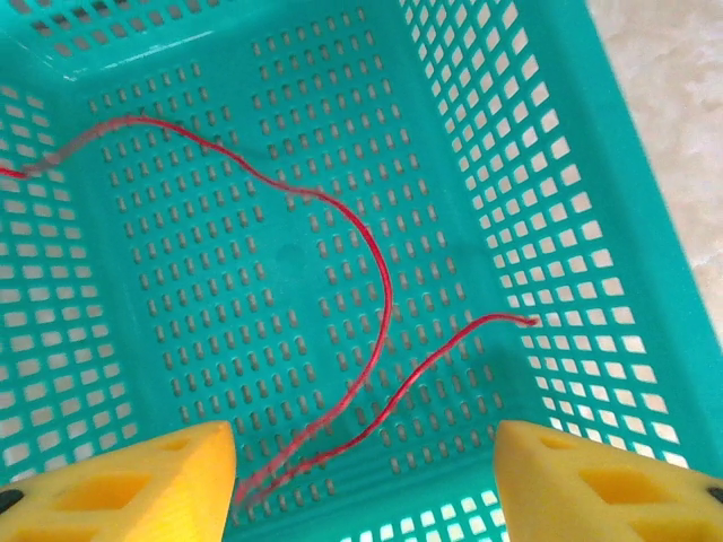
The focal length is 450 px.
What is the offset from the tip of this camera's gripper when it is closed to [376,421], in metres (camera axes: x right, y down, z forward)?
(0.007, 0.042, 0.141)

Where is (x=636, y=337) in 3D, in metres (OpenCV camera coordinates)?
(0.097, 0.022, 0.155)

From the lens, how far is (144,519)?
0.188 ft

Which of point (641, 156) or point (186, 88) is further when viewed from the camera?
point (186, 88)

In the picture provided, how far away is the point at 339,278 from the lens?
0.790 feet

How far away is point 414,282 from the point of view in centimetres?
23.9

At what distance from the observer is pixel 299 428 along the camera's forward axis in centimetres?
23.6

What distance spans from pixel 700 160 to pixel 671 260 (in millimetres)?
158

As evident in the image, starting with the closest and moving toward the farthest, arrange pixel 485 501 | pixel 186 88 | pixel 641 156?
pixel 641 156
pixel 485 501
pixel 186 88

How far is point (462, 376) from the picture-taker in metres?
0.236

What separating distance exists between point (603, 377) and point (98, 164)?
10.71 inches

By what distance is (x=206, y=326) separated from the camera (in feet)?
0.788

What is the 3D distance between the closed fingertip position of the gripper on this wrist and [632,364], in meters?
0.115

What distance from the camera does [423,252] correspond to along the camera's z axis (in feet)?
0.787

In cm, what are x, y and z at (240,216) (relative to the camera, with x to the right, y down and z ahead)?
(-6.7, -3.3, 24.5)

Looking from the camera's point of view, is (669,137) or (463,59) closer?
(463,59)

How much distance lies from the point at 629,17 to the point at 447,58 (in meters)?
0.133

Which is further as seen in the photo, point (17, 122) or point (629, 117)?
point (17, 122)

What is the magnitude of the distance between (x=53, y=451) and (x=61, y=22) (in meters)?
0.206

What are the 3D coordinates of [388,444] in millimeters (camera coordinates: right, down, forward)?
(14, 89, 235)

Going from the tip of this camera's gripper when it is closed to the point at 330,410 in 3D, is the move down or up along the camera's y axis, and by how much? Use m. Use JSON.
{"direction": "down", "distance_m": 0.036}

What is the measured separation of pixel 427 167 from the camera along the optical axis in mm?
241

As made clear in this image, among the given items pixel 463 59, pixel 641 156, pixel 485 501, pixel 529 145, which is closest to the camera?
pixel 641 156

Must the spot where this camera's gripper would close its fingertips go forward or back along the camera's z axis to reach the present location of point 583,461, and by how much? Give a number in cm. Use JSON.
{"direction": "back", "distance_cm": 2.1}

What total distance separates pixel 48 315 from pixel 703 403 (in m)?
0.256

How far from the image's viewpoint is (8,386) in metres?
0.172

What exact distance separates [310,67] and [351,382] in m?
0.176
